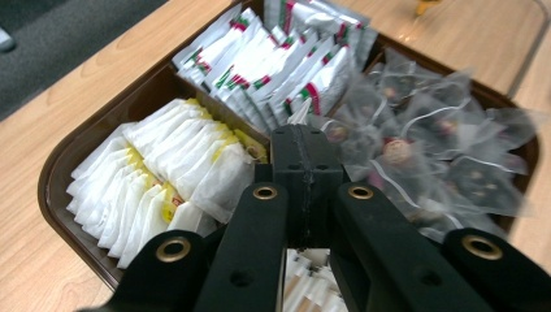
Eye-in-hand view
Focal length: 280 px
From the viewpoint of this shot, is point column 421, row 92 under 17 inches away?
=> yes
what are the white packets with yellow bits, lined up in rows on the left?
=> wrapped tea bags, by the look of them
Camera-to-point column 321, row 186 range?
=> 3.5 inches
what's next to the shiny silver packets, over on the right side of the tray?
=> a pile of see-through mesh bags is to the right of the silver packets.
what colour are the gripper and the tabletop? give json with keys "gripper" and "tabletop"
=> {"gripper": "black", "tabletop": "light wood brown"}
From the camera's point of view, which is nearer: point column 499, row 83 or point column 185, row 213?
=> point column 185, row 213
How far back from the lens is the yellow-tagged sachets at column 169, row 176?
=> 7.9 inches
